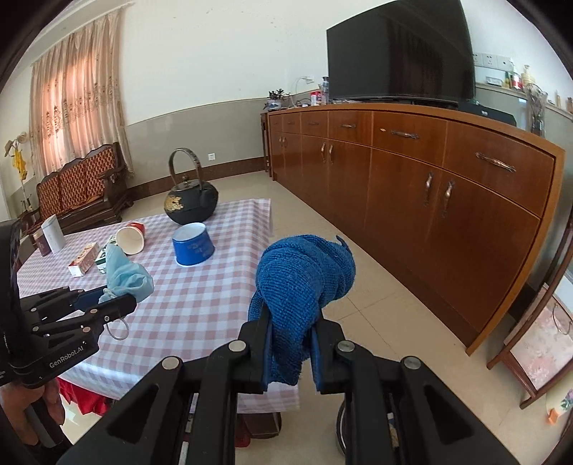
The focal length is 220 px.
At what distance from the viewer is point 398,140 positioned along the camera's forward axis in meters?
0.71

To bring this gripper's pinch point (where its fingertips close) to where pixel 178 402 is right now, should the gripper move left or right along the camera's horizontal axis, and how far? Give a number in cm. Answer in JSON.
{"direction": "left", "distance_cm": 3.7}

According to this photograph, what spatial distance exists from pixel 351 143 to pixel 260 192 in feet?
3.95

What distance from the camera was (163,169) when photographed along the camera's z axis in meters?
2.28

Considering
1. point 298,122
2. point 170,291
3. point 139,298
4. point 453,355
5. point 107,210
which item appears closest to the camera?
point 139,298

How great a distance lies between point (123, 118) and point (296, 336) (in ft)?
10.02

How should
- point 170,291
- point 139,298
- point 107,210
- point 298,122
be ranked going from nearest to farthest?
1. point 139,298
2. point 170,291
3. point 298,122
4. point 107,210

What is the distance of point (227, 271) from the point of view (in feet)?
1.16

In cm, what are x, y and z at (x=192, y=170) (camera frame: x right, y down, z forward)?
(-120.2, -95.4, 244.1)

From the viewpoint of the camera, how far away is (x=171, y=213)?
0.47 meters

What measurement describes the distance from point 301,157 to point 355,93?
64.7cm

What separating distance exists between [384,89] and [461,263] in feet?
3.33

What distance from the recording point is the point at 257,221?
524 millimetres

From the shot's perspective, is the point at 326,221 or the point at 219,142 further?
the point at 219,142

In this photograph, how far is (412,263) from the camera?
2.700ft

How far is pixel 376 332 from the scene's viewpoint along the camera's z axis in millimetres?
729

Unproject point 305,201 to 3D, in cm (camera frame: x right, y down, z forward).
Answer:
(12.9, -36.0, 173.7)

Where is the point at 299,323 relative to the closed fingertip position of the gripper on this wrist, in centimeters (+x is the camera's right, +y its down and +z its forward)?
(0.3, -0.2, -3.5)

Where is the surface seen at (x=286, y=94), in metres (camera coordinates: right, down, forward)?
(-0.030, -1.776, 2.120)

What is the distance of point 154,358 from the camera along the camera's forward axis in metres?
0.21

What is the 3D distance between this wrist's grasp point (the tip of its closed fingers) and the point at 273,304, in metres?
0.03

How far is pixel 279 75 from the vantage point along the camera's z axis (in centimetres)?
216.5

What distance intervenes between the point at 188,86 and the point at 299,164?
1.80 metres

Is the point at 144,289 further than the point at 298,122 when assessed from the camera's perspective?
No

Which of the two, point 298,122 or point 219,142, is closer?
point 298,122

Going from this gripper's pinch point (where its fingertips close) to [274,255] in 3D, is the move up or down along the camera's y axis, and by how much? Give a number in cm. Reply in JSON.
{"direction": "up", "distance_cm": 3.2}

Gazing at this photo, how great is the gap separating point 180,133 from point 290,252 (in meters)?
2.76
